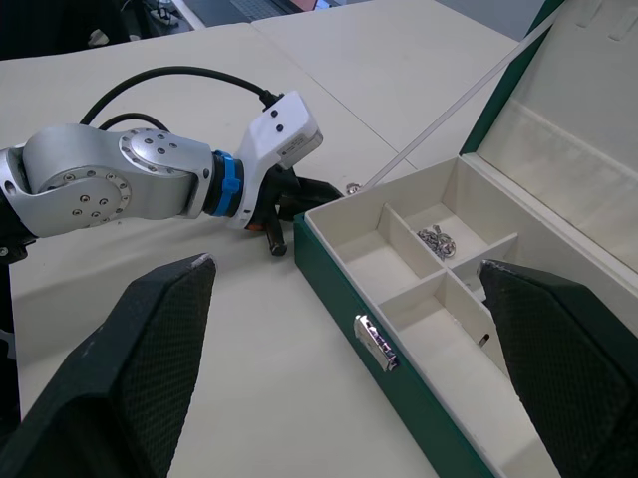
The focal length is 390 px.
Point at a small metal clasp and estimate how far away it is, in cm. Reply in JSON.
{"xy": [377, 346], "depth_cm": 23.1}
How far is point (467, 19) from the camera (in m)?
0.739
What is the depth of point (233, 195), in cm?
29.8
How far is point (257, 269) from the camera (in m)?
0.328
